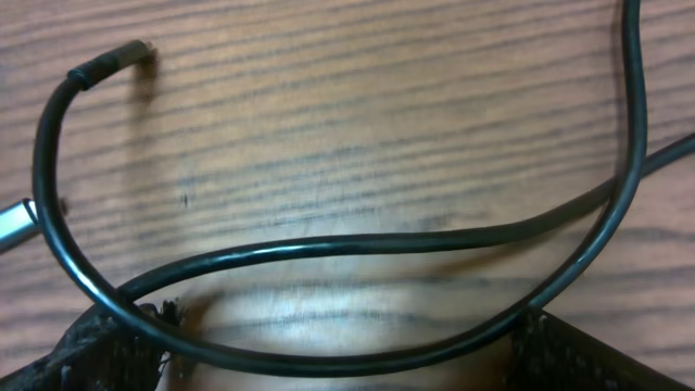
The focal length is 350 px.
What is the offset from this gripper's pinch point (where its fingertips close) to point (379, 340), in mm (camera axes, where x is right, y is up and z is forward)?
(10, -7, 6)

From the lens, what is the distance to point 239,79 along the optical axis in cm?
13.7

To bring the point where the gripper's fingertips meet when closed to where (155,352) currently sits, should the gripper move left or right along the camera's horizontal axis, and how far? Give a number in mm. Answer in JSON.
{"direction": "left", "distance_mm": 47}

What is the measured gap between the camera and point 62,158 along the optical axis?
0.13 meters

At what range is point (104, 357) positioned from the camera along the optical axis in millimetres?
69

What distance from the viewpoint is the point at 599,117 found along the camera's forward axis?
120mm

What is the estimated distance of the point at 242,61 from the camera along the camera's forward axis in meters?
0.14

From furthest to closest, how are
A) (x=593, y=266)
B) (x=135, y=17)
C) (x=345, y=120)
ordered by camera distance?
(x=135, y=17) > (x=345, y=120) > (x=593, y=266)

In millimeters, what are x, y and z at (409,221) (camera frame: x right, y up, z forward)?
(21, -9, 112)

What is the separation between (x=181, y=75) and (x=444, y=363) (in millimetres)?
139

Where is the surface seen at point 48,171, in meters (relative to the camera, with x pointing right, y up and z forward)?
(-0.077, 0.006, 0.091)

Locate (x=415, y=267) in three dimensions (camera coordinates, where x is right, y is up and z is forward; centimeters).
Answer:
(2.1, -2.3, 10.7)

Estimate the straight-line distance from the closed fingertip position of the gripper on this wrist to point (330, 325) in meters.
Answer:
0.01

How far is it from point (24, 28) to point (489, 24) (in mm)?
200

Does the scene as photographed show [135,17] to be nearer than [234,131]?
No

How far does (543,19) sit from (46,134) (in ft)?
0.57

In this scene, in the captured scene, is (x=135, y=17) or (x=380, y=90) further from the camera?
(x=135, y=17)

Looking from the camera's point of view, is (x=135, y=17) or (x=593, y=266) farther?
(x=135, y=17)

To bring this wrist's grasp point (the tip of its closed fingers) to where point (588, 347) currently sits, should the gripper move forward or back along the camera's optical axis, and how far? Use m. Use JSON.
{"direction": "back", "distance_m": 0.026}

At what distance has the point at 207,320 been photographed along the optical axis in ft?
0.35

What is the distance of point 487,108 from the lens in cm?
12.5

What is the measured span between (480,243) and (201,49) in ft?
0.43

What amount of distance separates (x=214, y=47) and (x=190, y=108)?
0.03m

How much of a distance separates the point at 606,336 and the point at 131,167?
0.16m

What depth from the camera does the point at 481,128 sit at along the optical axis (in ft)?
0.40

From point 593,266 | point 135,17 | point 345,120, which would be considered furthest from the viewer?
point 135,17

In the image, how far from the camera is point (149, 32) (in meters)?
0.15
